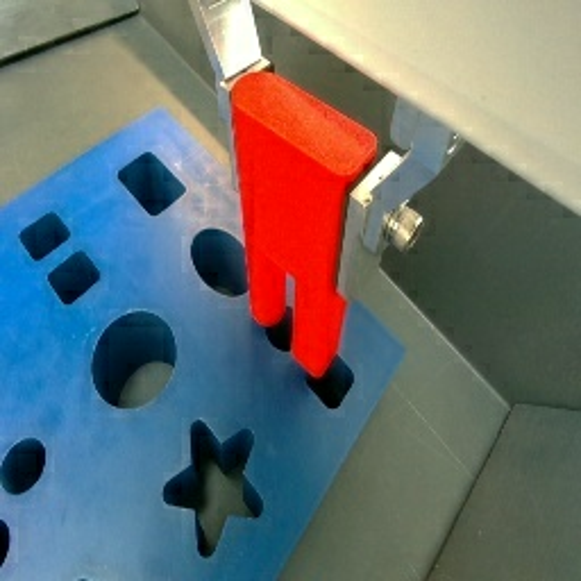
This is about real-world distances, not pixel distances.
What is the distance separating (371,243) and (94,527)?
14.8cm

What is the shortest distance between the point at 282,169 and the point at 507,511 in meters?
0.198

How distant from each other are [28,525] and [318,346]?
0.138m

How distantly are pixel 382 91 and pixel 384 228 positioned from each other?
180 mm

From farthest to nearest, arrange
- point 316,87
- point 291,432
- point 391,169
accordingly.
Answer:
point 316,87 > point 291,432 > point 391,169

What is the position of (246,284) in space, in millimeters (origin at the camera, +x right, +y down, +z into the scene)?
(-26, -3, 247)

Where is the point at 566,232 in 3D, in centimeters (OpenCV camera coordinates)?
(16.5, -2.5, 20.5)

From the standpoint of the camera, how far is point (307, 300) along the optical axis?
0.470 feet

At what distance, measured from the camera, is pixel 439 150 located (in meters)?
0.085

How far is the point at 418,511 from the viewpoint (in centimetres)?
21.8

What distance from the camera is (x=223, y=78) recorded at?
120mm

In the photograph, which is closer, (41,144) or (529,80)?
(529,80)

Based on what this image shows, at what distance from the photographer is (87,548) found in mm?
149

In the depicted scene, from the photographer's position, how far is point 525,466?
0.700 feet

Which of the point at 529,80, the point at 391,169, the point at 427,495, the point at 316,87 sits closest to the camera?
the point at 529,80

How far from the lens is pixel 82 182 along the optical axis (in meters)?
0.235

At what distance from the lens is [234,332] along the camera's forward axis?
20.0cm

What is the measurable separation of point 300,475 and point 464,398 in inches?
5.77

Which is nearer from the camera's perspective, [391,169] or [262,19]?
[391,169]

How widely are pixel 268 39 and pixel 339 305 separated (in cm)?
23.5

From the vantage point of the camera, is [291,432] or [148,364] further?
[148,364]

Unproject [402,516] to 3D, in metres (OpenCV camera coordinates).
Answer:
(0.073, 0.104, 0.215)

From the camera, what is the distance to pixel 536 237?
21.6 centimetres
